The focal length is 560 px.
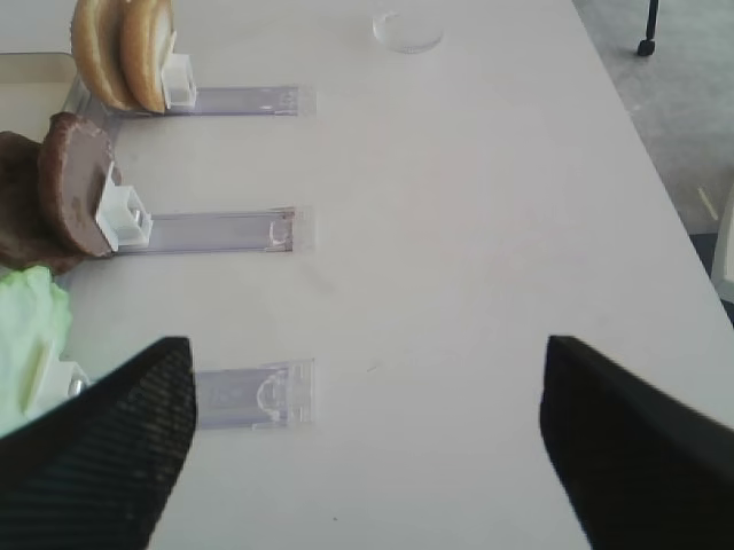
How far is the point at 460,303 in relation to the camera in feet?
1.131

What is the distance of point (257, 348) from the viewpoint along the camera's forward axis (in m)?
0.317

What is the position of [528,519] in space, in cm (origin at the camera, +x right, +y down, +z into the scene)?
(7.6, 12.7, 27.3)

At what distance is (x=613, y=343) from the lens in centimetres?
33.4

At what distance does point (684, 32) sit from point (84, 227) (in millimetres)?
2187

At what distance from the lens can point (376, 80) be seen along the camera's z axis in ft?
1.583

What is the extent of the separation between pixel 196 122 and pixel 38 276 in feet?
0.662

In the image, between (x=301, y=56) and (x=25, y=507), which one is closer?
(x=25, y=507)

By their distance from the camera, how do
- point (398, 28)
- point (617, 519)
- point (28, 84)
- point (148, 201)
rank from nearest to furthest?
point (617, 519) < point (148, 201) < point (28, 84) < point (398, 28)

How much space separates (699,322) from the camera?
346 millimetres

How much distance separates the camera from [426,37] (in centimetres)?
52.2

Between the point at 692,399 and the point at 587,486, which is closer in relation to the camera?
the point at 587,486

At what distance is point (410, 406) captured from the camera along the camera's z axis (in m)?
0.301

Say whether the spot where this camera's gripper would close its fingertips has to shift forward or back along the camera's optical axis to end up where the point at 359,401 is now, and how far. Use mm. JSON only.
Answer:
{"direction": "forward", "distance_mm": 179}

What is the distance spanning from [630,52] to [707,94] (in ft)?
0.931

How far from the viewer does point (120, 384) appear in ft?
0.308

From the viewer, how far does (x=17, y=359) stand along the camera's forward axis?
0.250 metres

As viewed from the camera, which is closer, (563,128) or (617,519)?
(617,519)

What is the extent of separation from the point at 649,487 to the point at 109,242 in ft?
1.045

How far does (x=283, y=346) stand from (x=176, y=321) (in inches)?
2.56

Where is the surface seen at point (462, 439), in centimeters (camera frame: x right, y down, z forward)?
(4.8, 9.5, 29.3)

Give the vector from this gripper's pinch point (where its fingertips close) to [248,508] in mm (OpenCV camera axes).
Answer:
(-57, 94, 144)

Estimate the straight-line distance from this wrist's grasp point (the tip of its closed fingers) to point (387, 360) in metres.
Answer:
0.198

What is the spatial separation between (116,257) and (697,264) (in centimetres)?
37.7

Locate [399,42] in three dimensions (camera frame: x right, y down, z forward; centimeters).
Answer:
(2.7, -19.7, 51.5)

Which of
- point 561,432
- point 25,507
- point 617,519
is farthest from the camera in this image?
point 561,432

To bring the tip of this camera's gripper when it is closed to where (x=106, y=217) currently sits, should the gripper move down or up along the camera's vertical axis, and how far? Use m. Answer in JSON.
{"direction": "up", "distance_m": 0.049}
